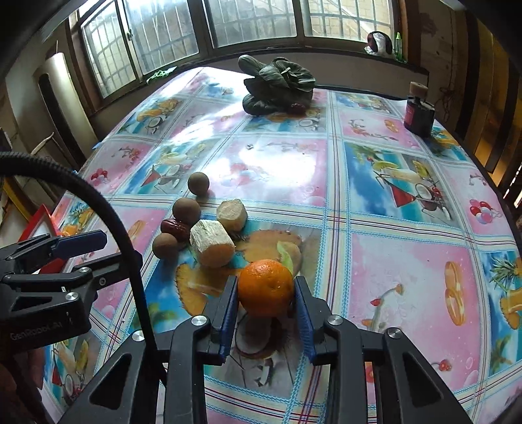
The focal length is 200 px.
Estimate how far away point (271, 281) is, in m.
0.107
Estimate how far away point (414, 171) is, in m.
0.183
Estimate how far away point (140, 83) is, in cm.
104.4
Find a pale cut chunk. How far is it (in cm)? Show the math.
Position in the image: (214, 248)
Endpoints: (201, 219), (221, 266)
Size in the image = √((221 - 201)² + (266 - 219)²) = 51 px
True size ≈ 3.6 cm
Depth = focal length · true size / size in the image = 200 · 3.6 / 51 = 14.1 cm
